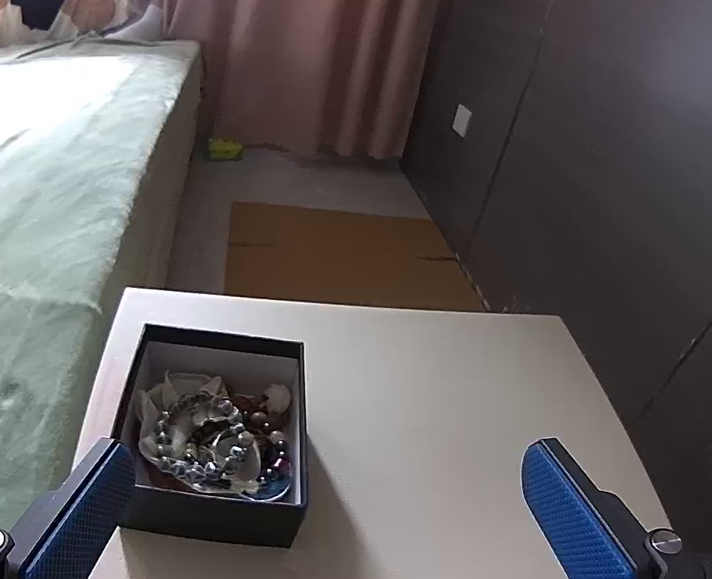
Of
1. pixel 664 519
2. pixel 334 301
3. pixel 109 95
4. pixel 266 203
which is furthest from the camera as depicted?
pixel 266 203

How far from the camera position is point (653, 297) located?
66.1 cm

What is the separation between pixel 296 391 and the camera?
263mm

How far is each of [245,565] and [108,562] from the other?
7.5cm

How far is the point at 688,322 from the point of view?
0.585 meters

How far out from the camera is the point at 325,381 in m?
0.332

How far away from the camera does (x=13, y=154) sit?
1.679 ft

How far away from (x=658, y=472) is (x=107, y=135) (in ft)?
3.353

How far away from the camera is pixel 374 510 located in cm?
25.7

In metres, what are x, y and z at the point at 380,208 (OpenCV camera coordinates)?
(0.082, -0.262, 1.490)

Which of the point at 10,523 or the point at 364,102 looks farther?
the point at 364,102

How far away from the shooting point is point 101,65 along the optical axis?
3.007 feet

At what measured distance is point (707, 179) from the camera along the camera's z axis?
0.547 meters

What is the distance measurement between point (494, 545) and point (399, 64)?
5.038 feet

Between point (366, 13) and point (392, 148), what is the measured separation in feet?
1.735

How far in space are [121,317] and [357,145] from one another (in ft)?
4.778

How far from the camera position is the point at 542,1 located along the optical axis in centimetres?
89.9

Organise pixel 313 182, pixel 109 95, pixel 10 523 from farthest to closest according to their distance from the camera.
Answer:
pixel 313 182 → pixel 109 95 → pixel 10 523

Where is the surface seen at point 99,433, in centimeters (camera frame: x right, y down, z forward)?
(-15.9, 8.9, 24.6)

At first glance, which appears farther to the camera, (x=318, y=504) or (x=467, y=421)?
(x=467, y=421)

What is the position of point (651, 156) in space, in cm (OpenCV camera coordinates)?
(51.0, -23.0, 65.8)

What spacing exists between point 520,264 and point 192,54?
1.017 meters

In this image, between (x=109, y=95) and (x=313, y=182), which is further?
(x=313, y=182)
